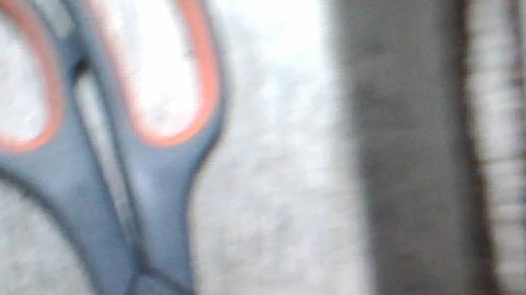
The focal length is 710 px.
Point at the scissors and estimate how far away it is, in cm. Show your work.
Position in the image: (136, 260)
Edges: (13, 183), (202, 2)
Apparent size = sqrt((202 - 13)^2 + (183 - 2)^2) = 262 px
Actual size: about 6.9 cm
Depth = focal length * actual size / apparent size = 710 * 6.9 / 262 = 18.7 cm
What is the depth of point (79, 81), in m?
0.184
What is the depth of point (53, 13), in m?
0.182
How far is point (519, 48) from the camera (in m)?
0.124
